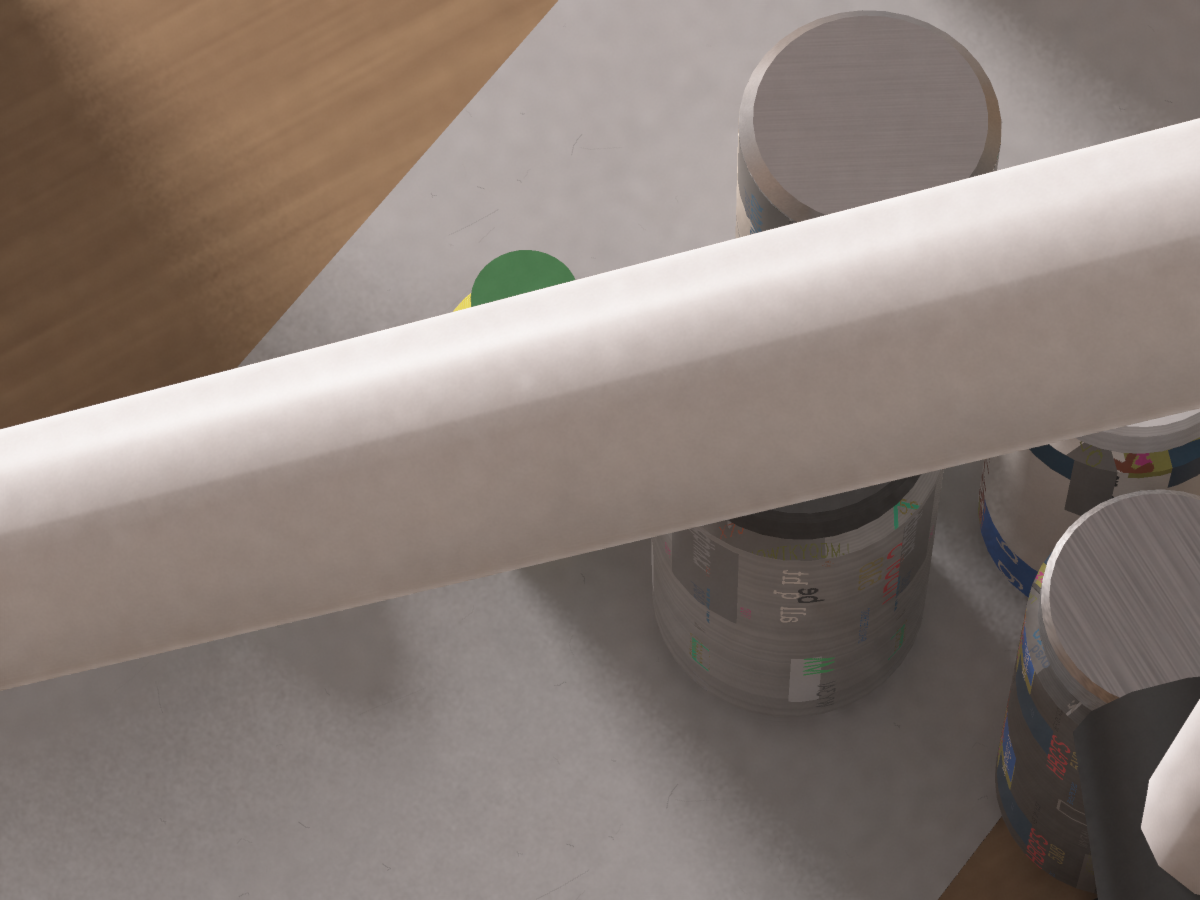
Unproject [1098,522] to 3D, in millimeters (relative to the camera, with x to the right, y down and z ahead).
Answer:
(129, 19, 1125)

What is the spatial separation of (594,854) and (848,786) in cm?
7.6

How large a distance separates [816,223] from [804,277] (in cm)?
1.7

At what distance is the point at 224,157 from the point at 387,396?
57.0 cm

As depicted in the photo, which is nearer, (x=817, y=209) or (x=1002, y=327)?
(x=1002, y=327)

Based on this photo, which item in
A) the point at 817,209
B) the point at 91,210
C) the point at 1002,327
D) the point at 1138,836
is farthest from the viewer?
the point at 91,210

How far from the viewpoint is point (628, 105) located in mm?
1342

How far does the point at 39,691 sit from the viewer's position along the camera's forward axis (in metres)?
1.27

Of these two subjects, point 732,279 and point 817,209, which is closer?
point 732,279

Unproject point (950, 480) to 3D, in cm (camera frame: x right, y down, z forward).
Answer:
(10.4, 0.9, 128.9)

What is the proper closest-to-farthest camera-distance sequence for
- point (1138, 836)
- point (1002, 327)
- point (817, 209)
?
point (1002, 327), point (1138, 836), point (817, 209)

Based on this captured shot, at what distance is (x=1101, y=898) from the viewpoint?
1040mm

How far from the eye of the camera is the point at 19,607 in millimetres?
807

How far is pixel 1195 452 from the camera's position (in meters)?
1.17

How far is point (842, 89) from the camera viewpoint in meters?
1.22

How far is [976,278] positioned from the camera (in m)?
0.74

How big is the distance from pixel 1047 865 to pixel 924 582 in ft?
0.29

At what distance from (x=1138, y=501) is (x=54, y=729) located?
33.5 cm

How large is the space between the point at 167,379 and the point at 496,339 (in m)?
0.54

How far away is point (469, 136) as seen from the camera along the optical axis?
4.391 ft

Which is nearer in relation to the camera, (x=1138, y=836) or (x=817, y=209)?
(x=1138, y=836)

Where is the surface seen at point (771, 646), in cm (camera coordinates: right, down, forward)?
(4.8, 5.5, 120.3)

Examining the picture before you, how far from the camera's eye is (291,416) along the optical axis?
0.79 meters
